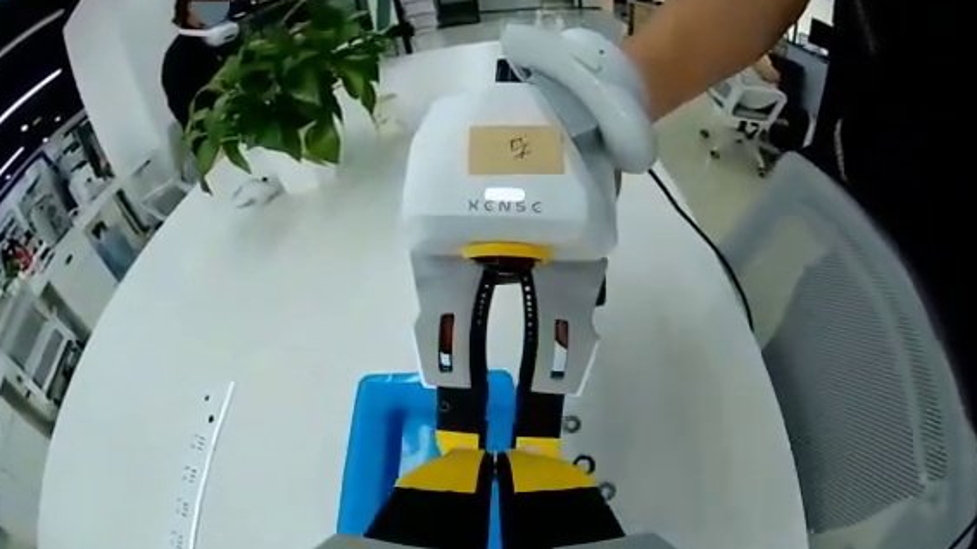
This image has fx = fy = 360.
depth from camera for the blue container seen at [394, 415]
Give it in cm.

Roughly 29.4 cm.

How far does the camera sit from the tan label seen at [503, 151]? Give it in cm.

About 9.2 cm from the camera.

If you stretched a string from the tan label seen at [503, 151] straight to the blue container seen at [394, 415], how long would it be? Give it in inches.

Roughly 10.4 in in a straight line.

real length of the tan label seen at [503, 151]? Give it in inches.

Estimated 1.0 in.

